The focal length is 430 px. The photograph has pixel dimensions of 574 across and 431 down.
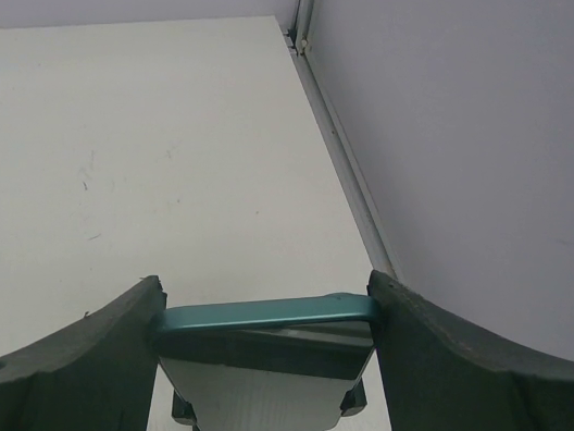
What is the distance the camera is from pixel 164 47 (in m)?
0.603

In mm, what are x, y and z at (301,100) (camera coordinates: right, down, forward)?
(19, -154, 581)

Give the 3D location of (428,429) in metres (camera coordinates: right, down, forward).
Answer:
(0.032, 0.048, 0.094)

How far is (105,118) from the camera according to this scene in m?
0.520

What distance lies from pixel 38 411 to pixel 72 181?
1.486 feet

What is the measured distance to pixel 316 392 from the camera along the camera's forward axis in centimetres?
16.4

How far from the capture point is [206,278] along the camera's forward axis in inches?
16.80

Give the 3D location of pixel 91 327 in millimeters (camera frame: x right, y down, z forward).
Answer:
(-46, 26, 96)

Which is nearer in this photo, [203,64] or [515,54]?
[515,54]

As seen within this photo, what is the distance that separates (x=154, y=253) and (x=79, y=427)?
14.49 inches

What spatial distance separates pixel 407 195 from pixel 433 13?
0.183m

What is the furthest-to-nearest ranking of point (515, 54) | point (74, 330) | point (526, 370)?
point (515, 54)
point (74, 330)
point (526, 370)

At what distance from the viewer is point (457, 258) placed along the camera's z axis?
415 millimetres

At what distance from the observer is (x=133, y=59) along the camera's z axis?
1.906ft

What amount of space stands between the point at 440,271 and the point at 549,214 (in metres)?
0.148

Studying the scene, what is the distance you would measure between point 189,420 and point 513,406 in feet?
0.497

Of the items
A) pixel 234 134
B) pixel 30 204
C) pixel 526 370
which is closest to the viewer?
pixel 526 370

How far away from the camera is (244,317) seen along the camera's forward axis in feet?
0.405

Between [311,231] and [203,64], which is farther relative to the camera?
[203,64]

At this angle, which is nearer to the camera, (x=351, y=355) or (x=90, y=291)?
(x=351, y=355)

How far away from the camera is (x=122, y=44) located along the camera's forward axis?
0.595 metres

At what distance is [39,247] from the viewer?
1.374 ft

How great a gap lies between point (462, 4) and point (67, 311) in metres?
0.444
